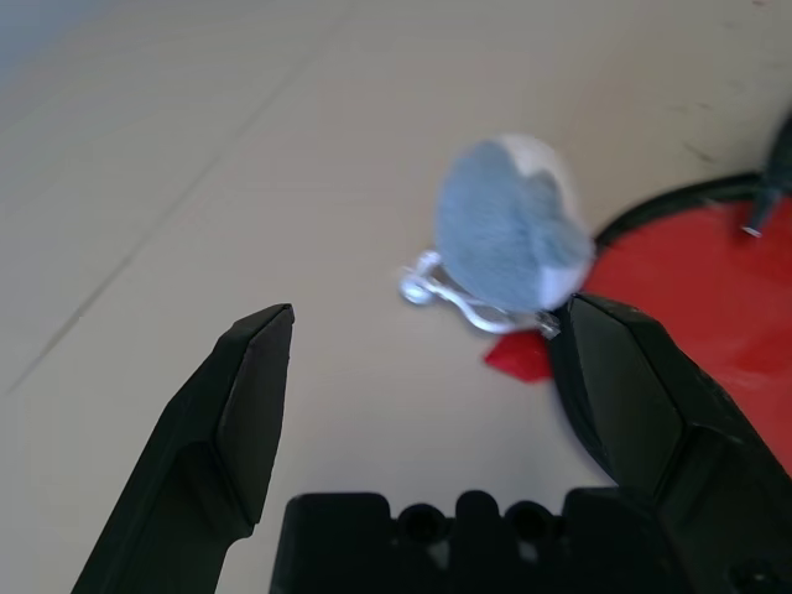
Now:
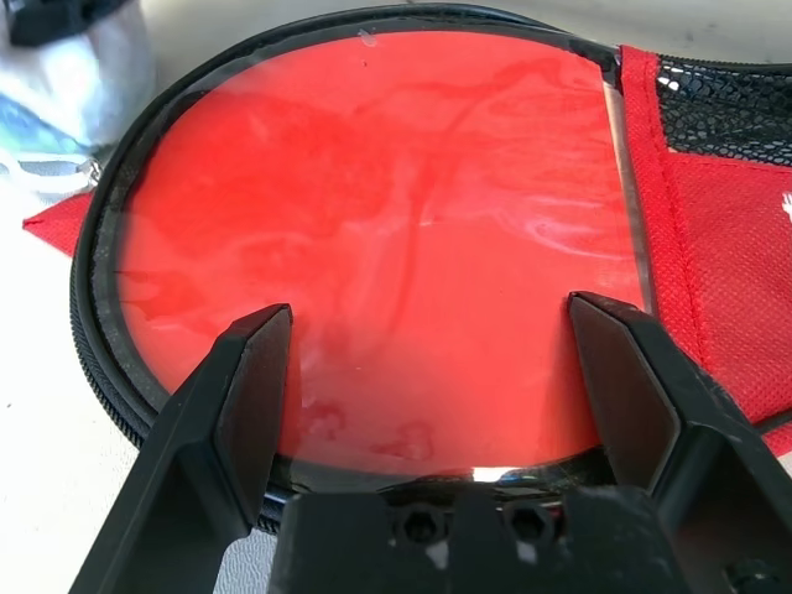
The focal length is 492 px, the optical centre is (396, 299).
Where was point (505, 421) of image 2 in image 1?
out of view
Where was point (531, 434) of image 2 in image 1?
out of view
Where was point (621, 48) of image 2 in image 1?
out of view
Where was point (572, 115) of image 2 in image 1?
out of view
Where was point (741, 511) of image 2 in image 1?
on the gripper
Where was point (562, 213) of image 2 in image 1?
out of view
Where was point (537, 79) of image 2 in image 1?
out of view
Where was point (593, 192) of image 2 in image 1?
out of view
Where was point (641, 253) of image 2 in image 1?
out of view
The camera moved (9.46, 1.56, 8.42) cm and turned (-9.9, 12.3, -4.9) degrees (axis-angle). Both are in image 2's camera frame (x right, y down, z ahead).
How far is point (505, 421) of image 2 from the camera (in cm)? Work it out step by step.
Same point in image 1: out of view, so can't triangulate
Depth ≈ 11.4 cm
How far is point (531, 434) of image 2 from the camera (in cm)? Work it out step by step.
Same point in image 1: out of view, so can't triangulate
Depth ≈ 11.2 cm
